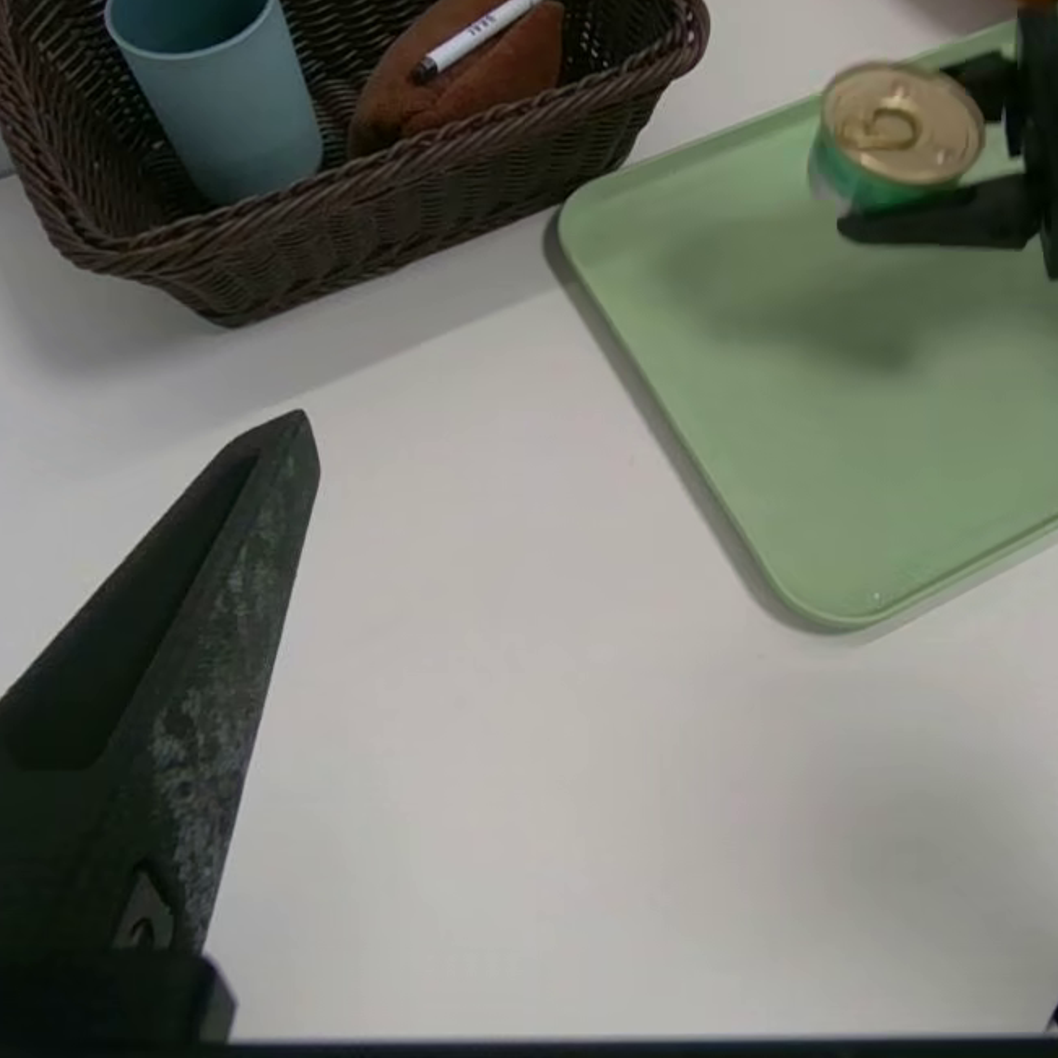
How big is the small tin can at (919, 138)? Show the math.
Actual span ≈ 6.7 cm
Edge pixels: (815, 138), (982, 138)
Span in the image = 982 - 815 = 167 px
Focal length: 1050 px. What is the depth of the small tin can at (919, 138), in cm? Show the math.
Distance = focal length · actual span / span in the image = 1050 · 6.7 / 167 = 42.1 cm
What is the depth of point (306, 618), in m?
0.440
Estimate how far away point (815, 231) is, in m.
0.532
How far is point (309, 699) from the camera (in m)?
0.423
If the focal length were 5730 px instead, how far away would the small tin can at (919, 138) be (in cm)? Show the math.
Distance = focal length · actual span / span in the image = 5730 · 6.7 / 167 = 229.9 cm
